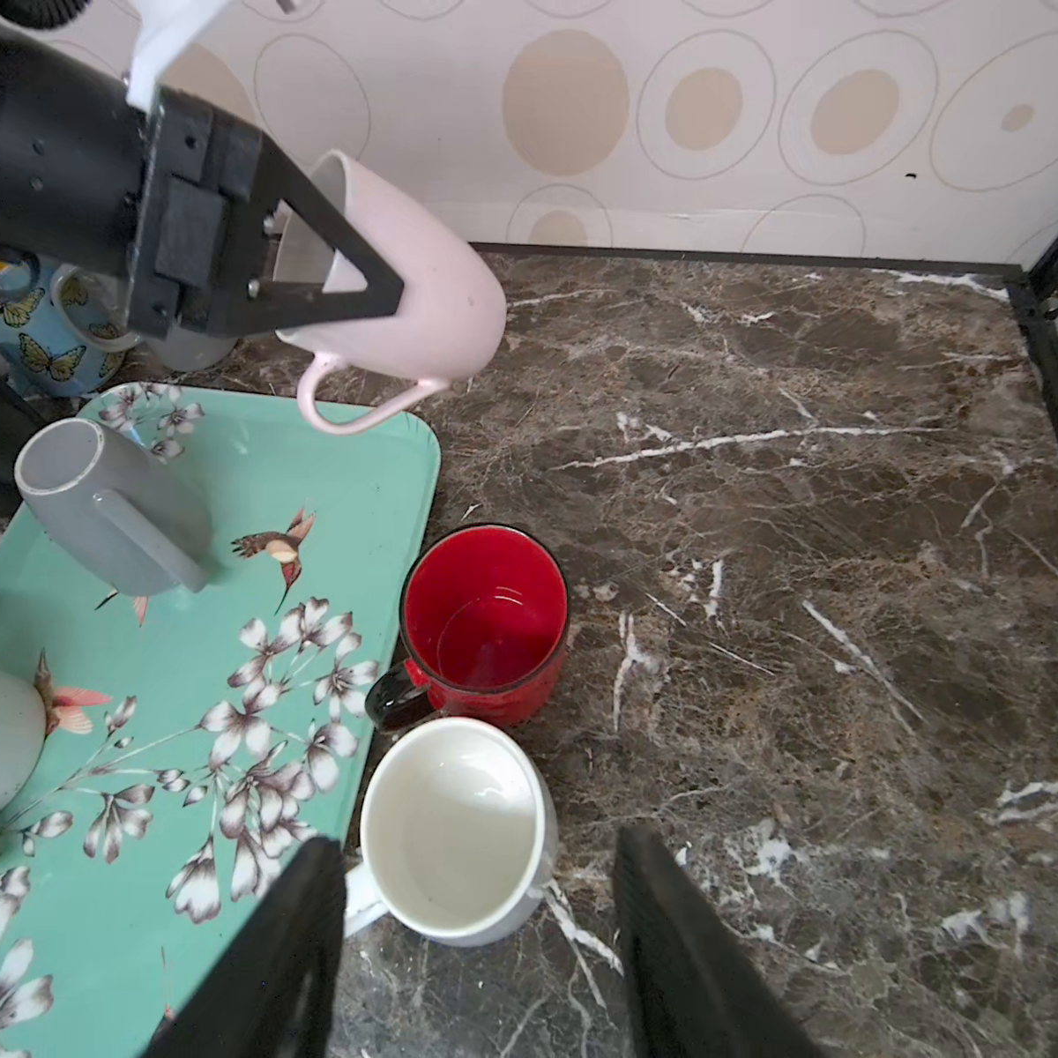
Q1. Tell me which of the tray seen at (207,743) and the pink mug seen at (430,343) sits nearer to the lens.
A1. The pink mug.

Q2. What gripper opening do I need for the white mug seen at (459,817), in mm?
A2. 85 mm.

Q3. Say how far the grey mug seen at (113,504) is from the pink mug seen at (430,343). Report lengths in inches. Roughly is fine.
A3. 8 in.

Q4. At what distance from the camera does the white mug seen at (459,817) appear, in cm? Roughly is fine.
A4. 27 cm.

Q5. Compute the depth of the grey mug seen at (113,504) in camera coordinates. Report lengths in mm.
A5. 344 mm.

